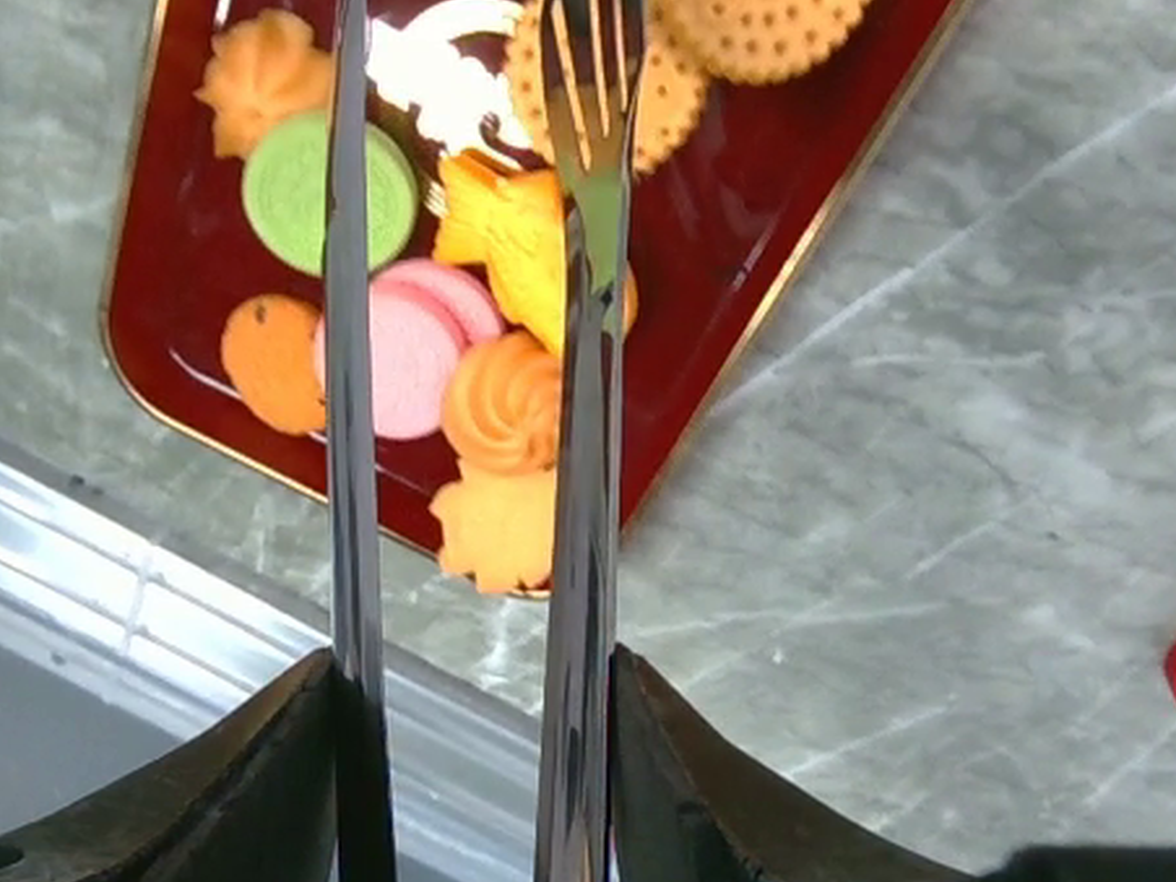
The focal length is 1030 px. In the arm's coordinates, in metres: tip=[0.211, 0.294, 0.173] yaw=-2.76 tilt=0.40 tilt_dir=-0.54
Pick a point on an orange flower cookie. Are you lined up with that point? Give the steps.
Orange flower cookie: at (269, 76)
Where the gripper would land: (474, 672)
Error right in the image ≈ -0.095 m
Error up in the image ≈ 0.060 m
Image right, in the arm's axes = (cos(yaw), sin(yaw)) = (cos(-2.76), sin(-2.76)) = (-0.928, -0.372)
Image up, in the arm's axes = (-sin(yaw), cos(yaw)) = (0.372, -0.928)
Move = error right × image right + error up × image up = -0.095 × (-0.928, -0.372) + 0.060 × (0.372, -0.928) = (0.110, -0.020) m
Goal = tip + move = (0.211, 0.294) + (0.110, -0.020) = (0.321, 0.274) m
Length of the move = √(0.110² + (-0.020)²) = 0.112 m
Lined up (within 0.02 m)? 0.112 ≥ 0.02, so no
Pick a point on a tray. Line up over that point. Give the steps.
Tray: at (732, 214)
Where the gripper would land: (474, 672)
Error right in the image ≈ 0.021 m
Error up in the image ≈ 0.029 m
Image right, in the arm's axes = (cos(yaw), sin(yaw)) = (cos(-2.76), sin(-2.76)) = (-0.928, -0.372)
Image up, in the arm's axes = (-sin(yaw), cos(yaw)) = (0.372, -0.928)
Move = error right × image right + error up × image up = 0.021 × (-0.928, -0.372) + 0.029 × (0.372, -0.928) = (-0.009, -0.035) m
Goal = tip + move = (0.211, 0.294) + (-0.009, -0.035) = (0.202, 0.259) m
Length of the move = √((-0.009)² + (-0.035)²) = 0.036 m
Lined up already (within 0.02 m)? 0.036 ≥ 0.02, so no
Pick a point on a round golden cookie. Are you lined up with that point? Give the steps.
Round golden cookie: at (761, 3)
Where the gripper would land: (474, 672)
Error right in the image ≈ 0.024 m
Error up in the image ≈ 0.076 m
Image right, in the arm's axes = (cos(yaw), sin(yaw)) = (cos(-2.76), sin(-2.76)) = (-0.928, -0.372)
Image up, in the arm's axes = (-sin(yaw), cos(yaw)) = (0.372, -0.928)
Move = error right × image right + error up × image up = 0.024 × (-0.928, -0.372) + 0.076 × (0.372, -0.928) = (0.006, -0.079) m
Goal = tip + move = (0.211, 0.294) + (0.006, -0.079) = (0.217, 0.215) m
Length of the move = √(0.006² + (-0.079)²) = 0.079 m
Lined up (within 0.02 m)? 0.079 ≥ 0.02, so no
